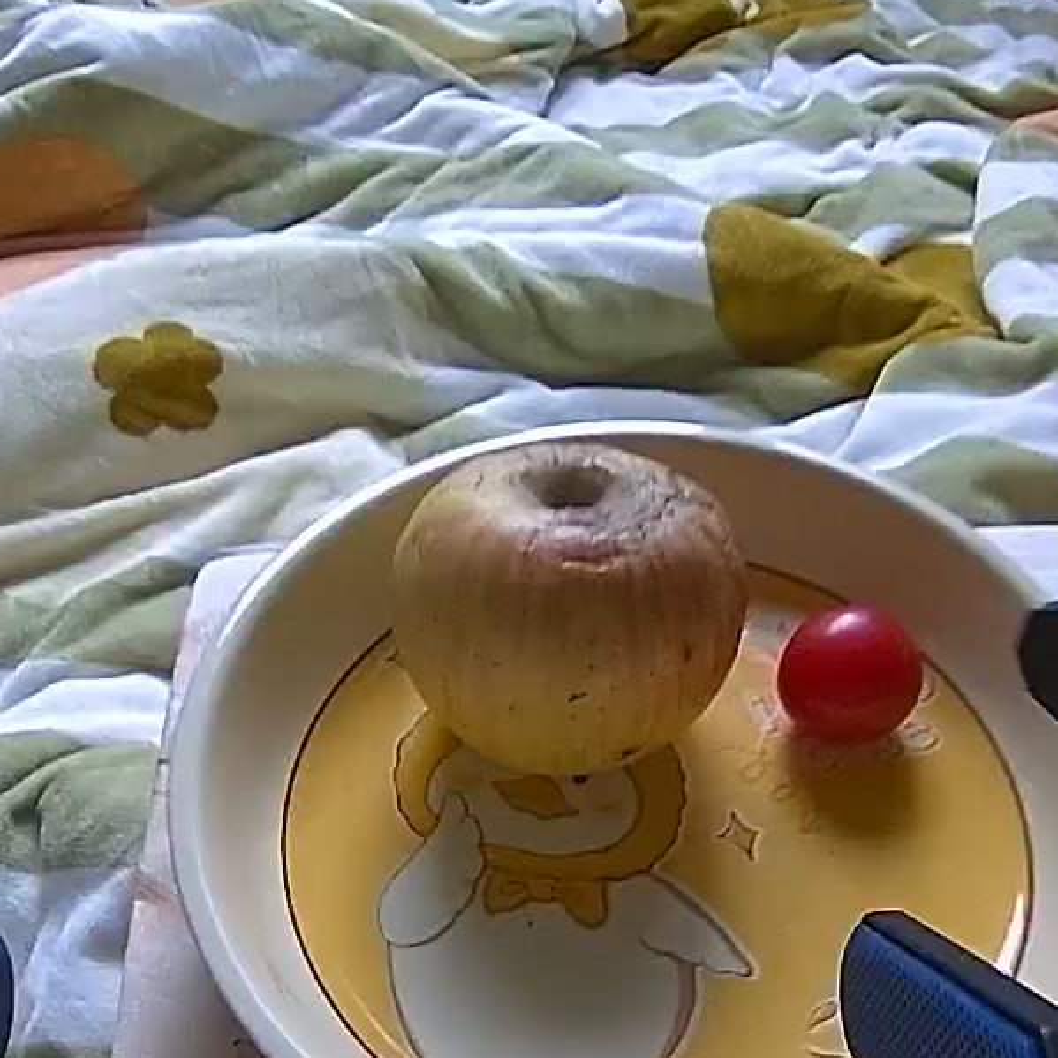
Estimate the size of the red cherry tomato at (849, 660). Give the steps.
True size ≈ 3.0 cm
Edge pixels: (849, 606), (849, 746)
Size in pixels = 746 - 606 = 140 px
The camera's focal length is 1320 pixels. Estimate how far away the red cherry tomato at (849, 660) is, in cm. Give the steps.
Depth = focal length · true size / size in pixels = 1320 · 3.0 / 140 = 28.3 cm
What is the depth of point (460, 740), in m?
0.28
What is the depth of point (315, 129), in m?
0.80
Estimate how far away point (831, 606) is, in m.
0.30
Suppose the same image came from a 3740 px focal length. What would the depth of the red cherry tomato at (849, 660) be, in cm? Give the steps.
Depth = focal length · true size / size in pixels = 3740 · 3.0 / 140 = 80.1 cm
